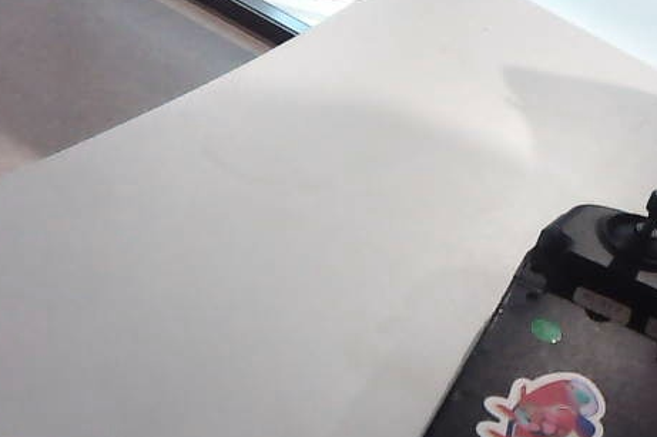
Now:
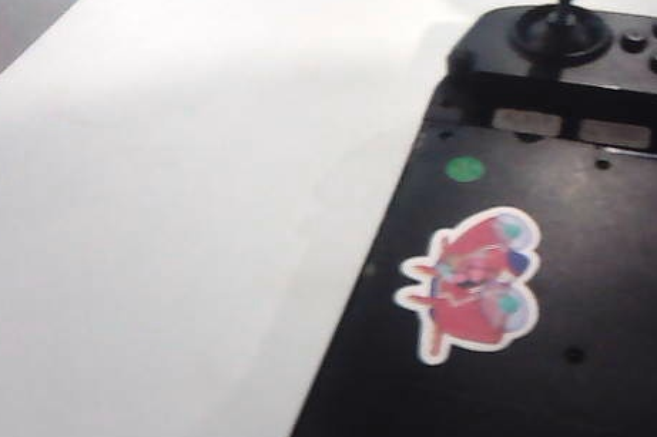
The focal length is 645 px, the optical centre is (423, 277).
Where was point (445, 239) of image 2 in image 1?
[523, 388]
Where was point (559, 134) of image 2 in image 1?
[628, 324]
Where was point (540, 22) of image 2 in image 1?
[627, 225]
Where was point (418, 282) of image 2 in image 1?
[497, 420]
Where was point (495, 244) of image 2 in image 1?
[566, 405]
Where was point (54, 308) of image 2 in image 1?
[151, 338]
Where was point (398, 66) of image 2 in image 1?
[486, 216]
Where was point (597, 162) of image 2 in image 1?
out of view
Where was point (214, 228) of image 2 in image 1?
[305, 309]
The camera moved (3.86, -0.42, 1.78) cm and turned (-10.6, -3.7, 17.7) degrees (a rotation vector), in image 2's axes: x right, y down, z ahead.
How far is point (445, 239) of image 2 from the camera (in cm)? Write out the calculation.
In image 1: (523, 388)
Lens distortion: small
Without the rotation = (523, 388) rotated by (10.6, 3.7, -17.7) degrees = (575, 228)
Parallax in x = 575 - 445 = 130 px
Pixels from centre = 575 - 423 = 152 px
Depth = (focal length * move right - pixels from centre * move ahead) / parallax = (645 * 3.86 - 152 * 1.78) / 130 = (2489.7 - 270.56) / 130 = 2219.14 / 130 = 17.1 cm
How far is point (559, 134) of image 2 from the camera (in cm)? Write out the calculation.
In image 1: (628, 324)
Lens distortion: small
Without the rotation = (628, 324) rotated by (10.6, 3.7, -17.7) degrees = (663, 132)
Parallax in x = 663 - 559 = 104 px
Pixels from centre = 663 - 423 = 240 px
Depth = (focal length * move right - pixels from centre * move ahead) / parallax = (645 * 3.86 - 240 * 1.78) / 104 = (2489.7 - 427.2) / 104 = 2062.5 / 104 = 19.8 cm
